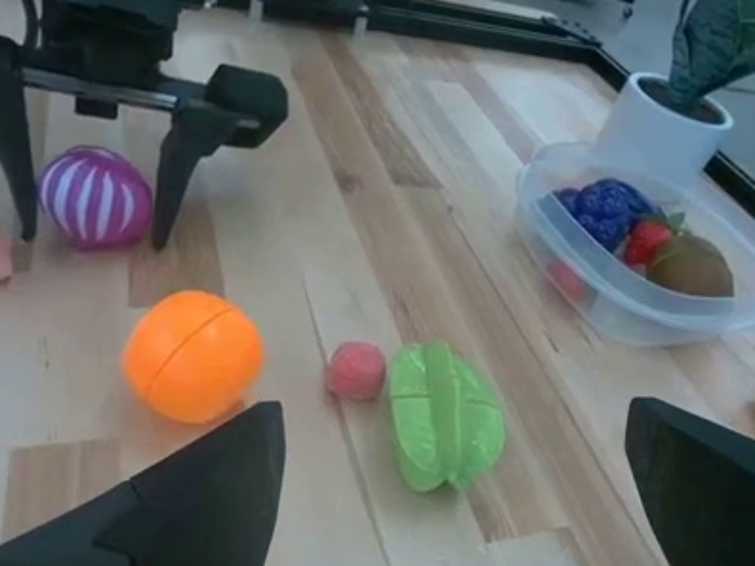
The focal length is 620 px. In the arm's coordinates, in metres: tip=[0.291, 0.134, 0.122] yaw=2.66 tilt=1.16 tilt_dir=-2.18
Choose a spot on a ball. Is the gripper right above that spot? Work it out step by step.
Ball: at (96, 199)
Spot straight below the gripper: below the image
Offset right in the image ≈ -0.125 m
Offset up in the image ≈ 0.179 m
Image right, in the arm's axes = (cos(yaw), sin(yaw)) = (cos(2.66), sin(2.66)) = (-0.886, 0.463)
Image up, in the arm's axes = (-sin(yaw), cos(yaw)) = (-0.463, -0.886)
Move = offset right × image right + offset up × image up = -0.125 × (-0.886, 0.463) + 0.179 × (-0.463, -0.886) = (0.028, -0.216) m
Target = tip + move = (0.291, 0.134) + (0.028, -0.216) = (0.319, -0.082) m
Distance to move = √(0.028² + (-0.216)²) = 0.218 m
Lined up (within 0.02 m)? 0.218 ≥ 0.02, so no
